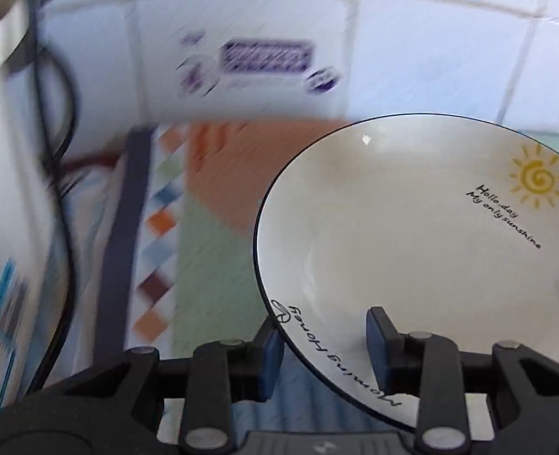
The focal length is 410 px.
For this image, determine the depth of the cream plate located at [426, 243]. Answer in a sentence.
Looking through the camera, the cream plate located at [426, 243] is about 18 centimeters away.

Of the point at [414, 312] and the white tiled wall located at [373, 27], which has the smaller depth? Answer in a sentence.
Between the point at [414, 312] and the white tiled wall located at [373, 27], the one that comes first in depth is the point at [414, 312].

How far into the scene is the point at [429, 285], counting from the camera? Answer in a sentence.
The point at [429, 285] lies at roughly 17 centimeters from the camera.

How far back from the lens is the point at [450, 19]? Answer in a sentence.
The point at [450, 19] lies at roughly 25 centimeters from the camera.

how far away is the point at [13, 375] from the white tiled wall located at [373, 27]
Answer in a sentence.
The vector from the white tiled wall located at [373, 27] to the point at [13, 375] has a length of 31 centimeters.

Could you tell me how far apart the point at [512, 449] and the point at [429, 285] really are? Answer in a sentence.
The direct distance between the point at [512, 449] and the point at [429, 285] works out to 12 centimeters.

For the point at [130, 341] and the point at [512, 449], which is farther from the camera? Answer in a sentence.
In this photo, of the point at [130, 341] and the point at [512, 449], the more distant one is the point at [130, 341].

